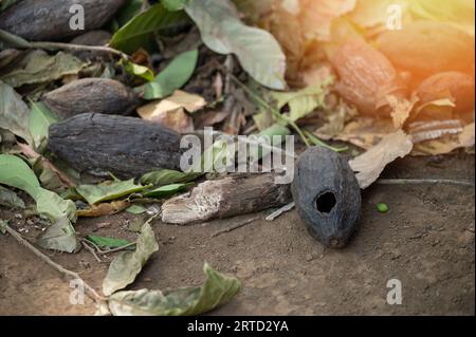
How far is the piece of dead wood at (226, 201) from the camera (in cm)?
196.2
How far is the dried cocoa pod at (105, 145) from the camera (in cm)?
201.9
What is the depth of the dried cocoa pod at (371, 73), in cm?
215.3
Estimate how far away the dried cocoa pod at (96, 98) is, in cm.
207.1
